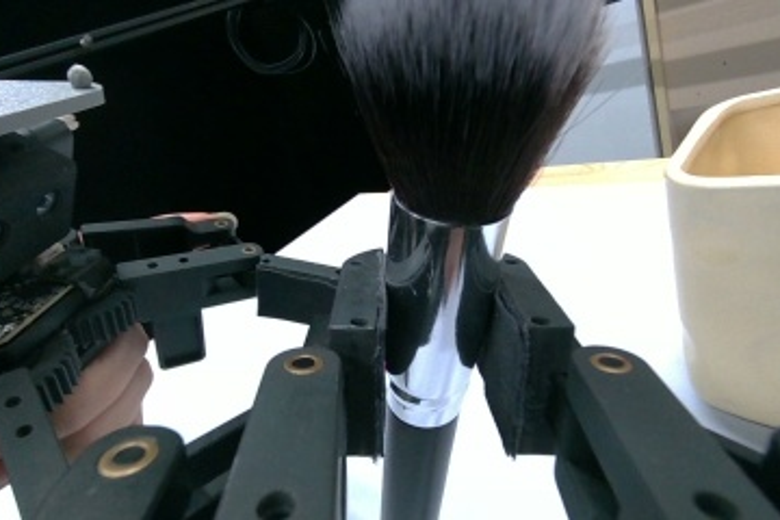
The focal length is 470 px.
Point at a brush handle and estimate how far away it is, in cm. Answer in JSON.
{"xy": [419, 447], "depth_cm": 9.6}
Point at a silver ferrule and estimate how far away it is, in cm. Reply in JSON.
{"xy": [440, 254], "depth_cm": 7.8}
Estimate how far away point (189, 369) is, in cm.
39.4
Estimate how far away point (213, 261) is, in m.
0.168
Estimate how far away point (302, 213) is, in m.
1.473
